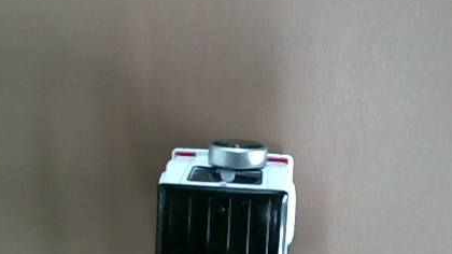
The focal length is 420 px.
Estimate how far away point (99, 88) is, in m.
0.18
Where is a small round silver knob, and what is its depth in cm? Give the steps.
Location: (235, 154)
Endpoints: (209, 154), (266, 154)
Size in the image = 266 − 209 = 57 px
Actual size ≈ 2.0 cm
Distance from the camera = focal length × actual size ÷ size in the image = 420 × 2.0 ÷ 57 = 14.7 cm
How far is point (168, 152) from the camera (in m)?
0.18
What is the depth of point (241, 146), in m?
0.14
